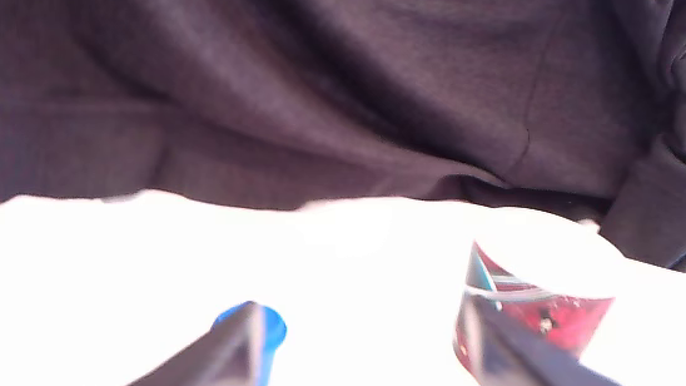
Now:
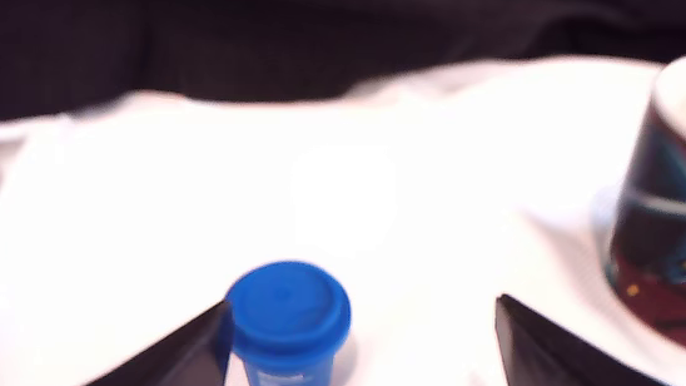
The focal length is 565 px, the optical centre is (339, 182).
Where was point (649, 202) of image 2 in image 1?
[472, 291]
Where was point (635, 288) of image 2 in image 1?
[464, 349]
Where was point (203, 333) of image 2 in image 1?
on the gripper
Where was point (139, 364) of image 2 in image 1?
on the gripper
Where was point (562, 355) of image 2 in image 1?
on the gripper
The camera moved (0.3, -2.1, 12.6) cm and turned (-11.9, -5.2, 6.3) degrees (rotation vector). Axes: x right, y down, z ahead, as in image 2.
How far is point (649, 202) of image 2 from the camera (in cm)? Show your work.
In image 1: (472, 291)
Lens distortion: small
Corrected for the turn = (472, 291) rotated by (11.9, 5.2, -6.3) degrees = (530, 156)
Disparity in x = 530 - 649 = -119 px
Pixels from centre = 530 - 339 = 191 px
Depth = (focal length × move right - pixels from centre × move ahead) / disparity = (565 × 0.3 - 191 × 12.6) / (-119) = (169.5 - 2406.6) / (-119) = -2237.1 / (-119) = 18.8 cm
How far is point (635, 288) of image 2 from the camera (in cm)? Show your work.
In image 1: (464, 349)
Lens distortion: small
Corrected for the turn = (464, 349) rotated by (11.9, 5.2, -6.3) degrees = (525, 213)
Disparity in x = 525 - 635 = -110 px
Pixels from centre = 525 - 339 = 186 px
Depth = (focal length × move right - pixels from centre × move ahead) / disparity = (565 × 0.3 - 186 × 12.6) / (-110) = (169.5 - 2343.6) / (-110) = -2174.1 / (-110) = 19.8 cm
